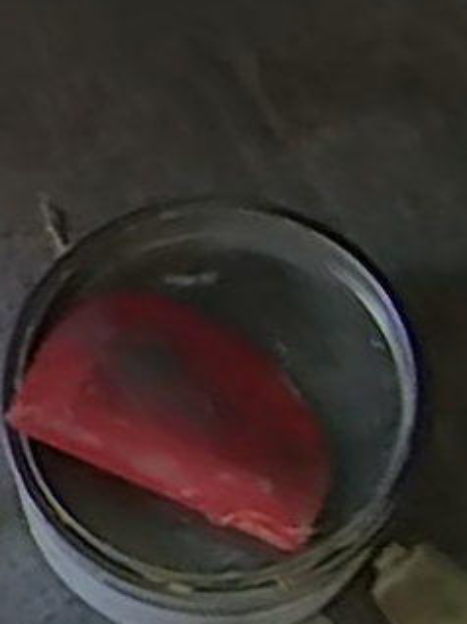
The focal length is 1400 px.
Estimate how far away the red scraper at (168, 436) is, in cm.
50.7
